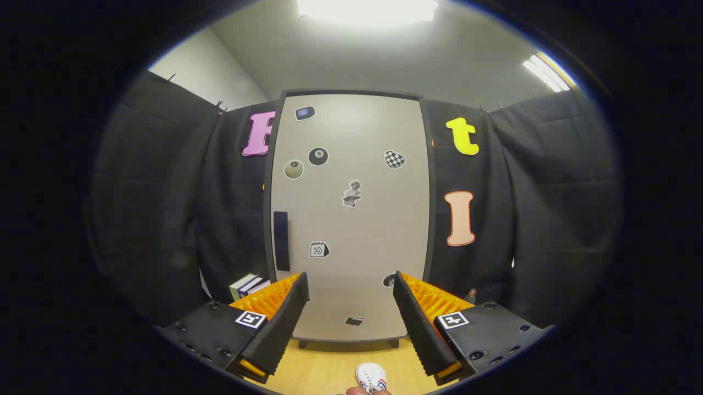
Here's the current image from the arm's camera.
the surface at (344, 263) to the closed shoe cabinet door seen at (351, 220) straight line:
11.2 centimeters
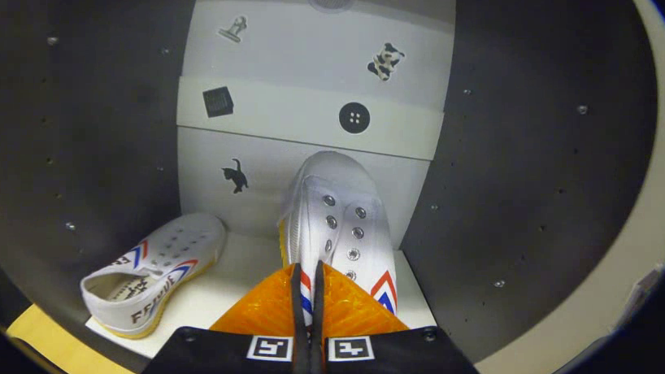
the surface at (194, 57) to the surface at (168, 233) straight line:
26.8 centimeters
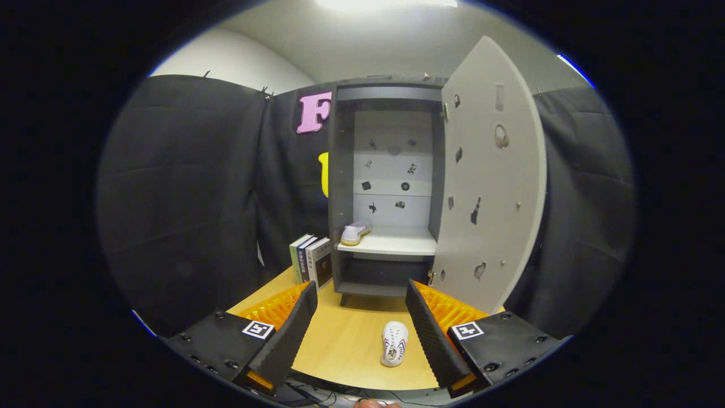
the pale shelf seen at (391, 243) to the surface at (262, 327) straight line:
54.4 centimeters
